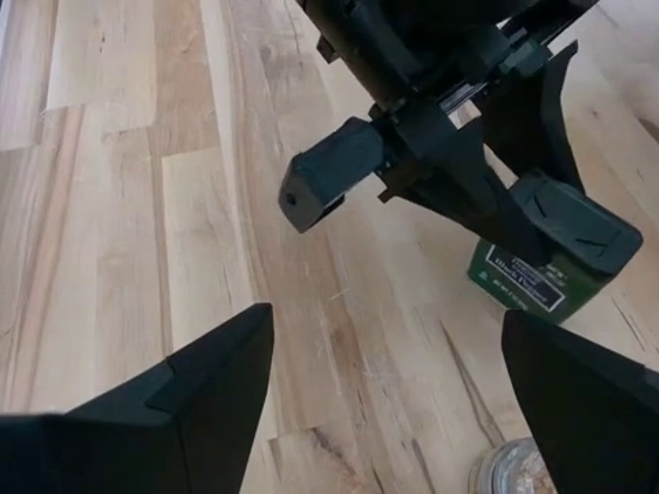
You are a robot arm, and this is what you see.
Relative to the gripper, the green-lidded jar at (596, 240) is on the right.
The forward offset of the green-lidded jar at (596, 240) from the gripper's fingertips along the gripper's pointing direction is 8.4 cm.
